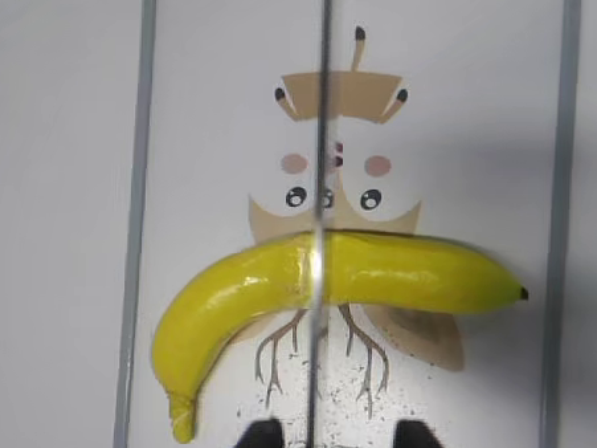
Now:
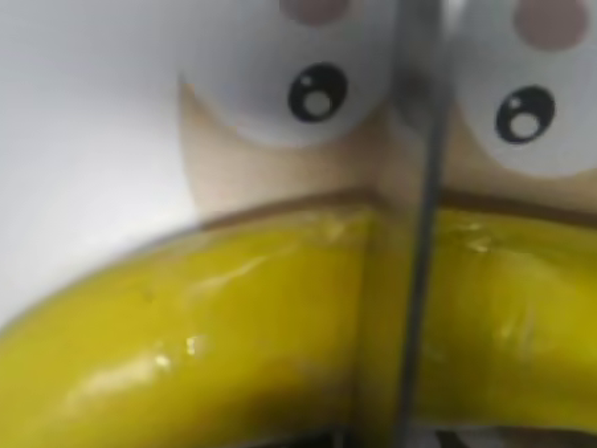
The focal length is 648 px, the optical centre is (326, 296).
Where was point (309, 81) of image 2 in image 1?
[292, 193]
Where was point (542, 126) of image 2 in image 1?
[377, 203]
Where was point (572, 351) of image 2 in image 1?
[366, 271]
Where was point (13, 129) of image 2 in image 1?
[196, 217]
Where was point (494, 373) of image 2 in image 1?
[343, 281]
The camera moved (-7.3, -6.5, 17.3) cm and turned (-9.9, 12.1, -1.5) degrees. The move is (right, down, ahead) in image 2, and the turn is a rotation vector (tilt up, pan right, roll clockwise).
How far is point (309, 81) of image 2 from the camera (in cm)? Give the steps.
In image 1: (292, 193)
Lens distortion: small
Corrected for the turn = (292, 193) rotated by (9.9, -12.1, 1.5) degrees = (150, 65)
Shift in x = 150 - 309 = -159 px
Pixels from centre = 150 - 326 = -176 px
Depth = (focal length × move right - pixels from centre × move ahead) / shift = (648 × (-7.3) - (-176) × 17.3) / (-159) = (-4730.4 - (-3044.8)) / (-159) = -1685.6 / (-159) = 10.6 cm
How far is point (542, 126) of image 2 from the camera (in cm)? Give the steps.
In image 1: (377, 203)
Lens distortion: small
Corrected for the turn = (377, 203) rotated by (9.9, -12.1, 1.5) degrees = (243, 83)
Shift in x = 243 - 542 = -299 px
Pixels from centre = 243 - 326 = -83 px
Depth = (focal length × move right - pixels from centre × move ahead) / shift = (648 × (-7.3) - (-83) × 17.3) / (-299) = (-4730.4 - (-1435.9)) / (-299) = -3294.5 / (-299) = 11.0 cm
